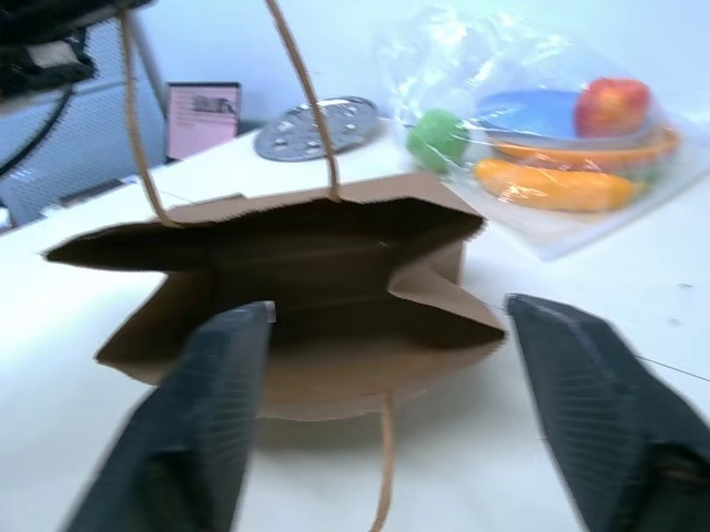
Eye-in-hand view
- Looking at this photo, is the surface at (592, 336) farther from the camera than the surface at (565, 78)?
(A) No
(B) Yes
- (A)
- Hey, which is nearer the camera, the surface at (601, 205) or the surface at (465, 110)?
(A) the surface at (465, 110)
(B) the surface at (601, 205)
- (B)
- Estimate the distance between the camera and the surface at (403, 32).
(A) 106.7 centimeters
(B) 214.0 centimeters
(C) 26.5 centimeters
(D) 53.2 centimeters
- (D)
